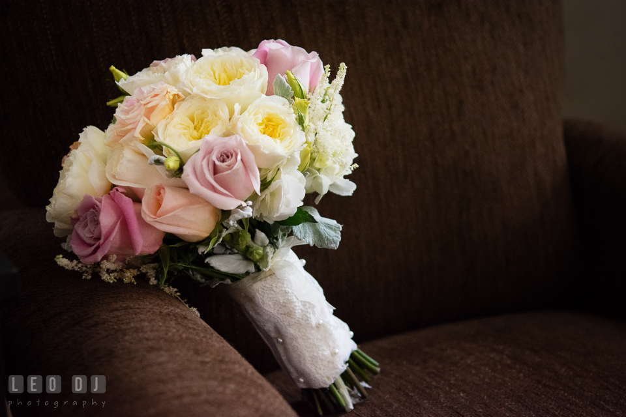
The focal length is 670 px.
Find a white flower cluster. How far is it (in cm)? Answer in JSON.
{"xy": [329, 139], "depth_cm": 57.6}
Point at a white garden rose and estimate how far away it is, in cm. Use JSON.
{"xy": [79, 179], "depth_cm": 55.0}
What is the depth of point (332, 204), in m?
0.819
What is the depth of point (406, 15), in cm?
84.6
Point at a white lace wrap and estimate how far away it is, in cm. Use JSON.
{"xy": [296, 322], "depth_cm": 62.6}
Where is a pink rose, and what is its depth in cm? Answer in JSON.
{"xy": [111, 228], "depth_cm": 53.4}
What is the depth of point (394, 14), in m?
0.840
